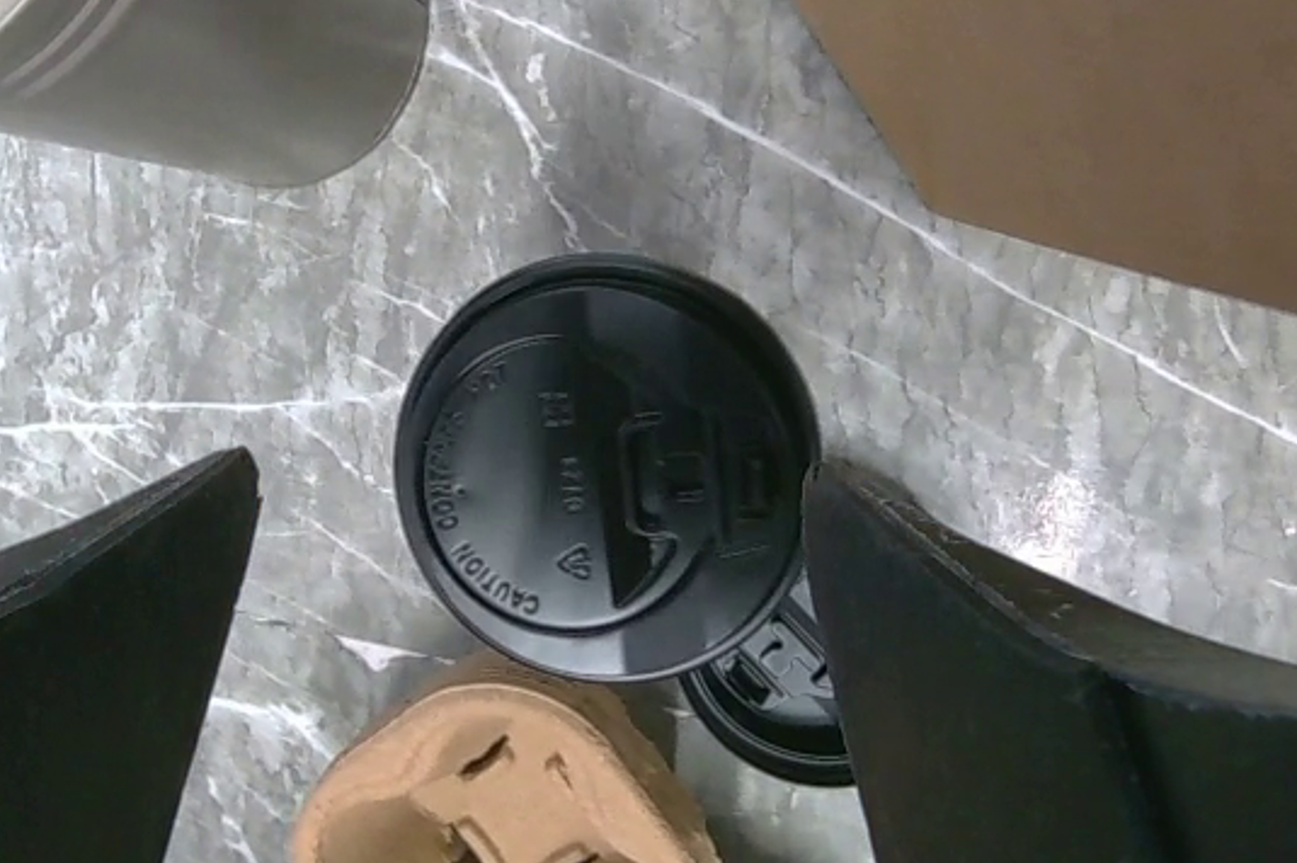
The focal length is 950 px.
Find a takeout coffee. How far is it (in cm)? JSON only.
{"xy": [604, 473], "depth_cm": 18.6}
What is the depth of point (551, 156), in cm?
30.2
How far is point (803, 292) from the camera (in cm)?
29.1
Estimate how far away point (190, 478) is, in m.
0.13
